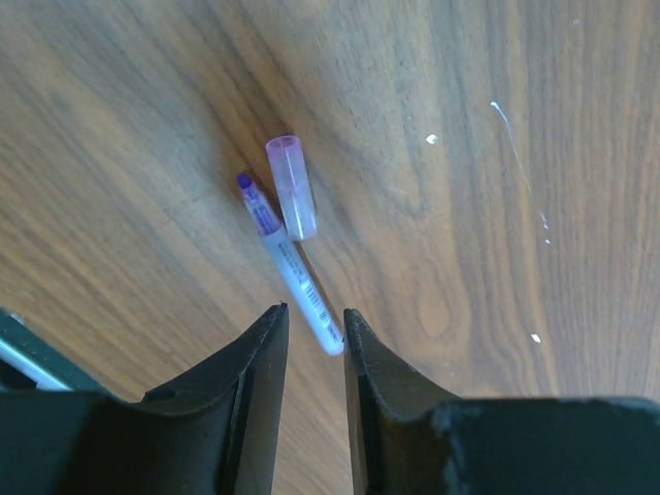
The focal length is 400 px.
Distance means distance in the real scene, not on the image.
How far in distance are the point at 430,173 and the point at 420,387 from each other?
0.103m

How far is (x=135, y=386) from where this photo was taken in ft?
0.697

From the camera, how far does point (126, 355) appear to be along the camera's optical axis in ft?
0.650

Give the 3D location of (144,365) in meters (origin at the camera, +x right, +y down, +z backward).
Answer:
(-0.098, 0.059, -0.204)

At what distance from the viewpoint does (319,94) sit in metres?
0.139

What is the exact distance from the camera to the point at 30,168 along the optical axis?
0.458 ft

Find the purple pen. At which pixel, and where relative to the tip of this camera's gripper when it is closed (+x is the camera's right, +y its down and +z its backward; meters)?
[294, 273], offset (-0.010, -0.015, -0.024)

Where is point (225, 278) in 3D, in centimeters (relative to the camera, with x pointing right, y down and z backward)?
(-5.0, 1.3, -18.0)

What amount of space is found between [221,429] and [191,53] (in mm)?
113

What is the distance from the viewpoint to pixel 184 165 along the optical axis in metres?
0.147

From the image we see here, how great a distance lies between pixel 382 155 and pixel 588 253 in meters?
0.126

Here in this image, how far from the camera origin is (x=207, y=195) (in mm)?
155

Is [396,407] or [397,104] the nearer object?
[396,407]

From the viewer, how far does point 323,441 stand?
0.270 m

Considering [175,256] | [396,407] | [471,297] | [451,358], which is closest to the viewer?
[396,407]

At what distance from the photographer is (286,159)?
0.145 metres

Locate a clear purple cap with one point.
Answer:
(292, 188)

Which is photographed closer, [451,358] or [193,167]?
[193,167]

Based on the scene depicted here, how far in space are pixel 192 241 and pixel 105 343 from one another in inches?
2.97
